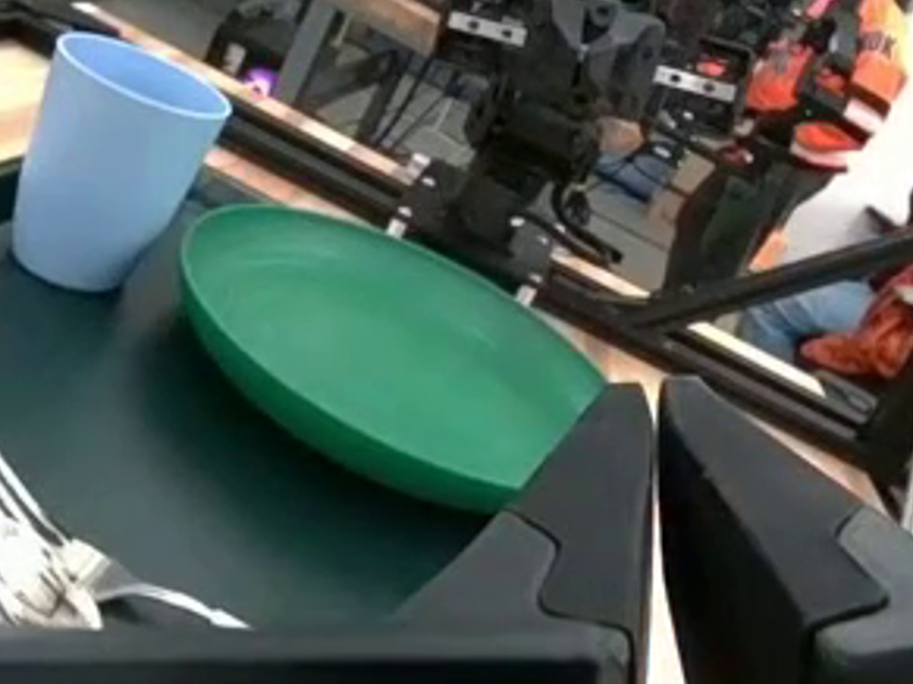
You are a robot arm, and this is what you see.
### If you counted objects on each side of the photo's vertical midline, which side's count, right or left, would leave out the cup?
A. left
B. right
B.

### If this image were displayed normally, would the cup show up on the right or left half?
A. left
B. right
A.

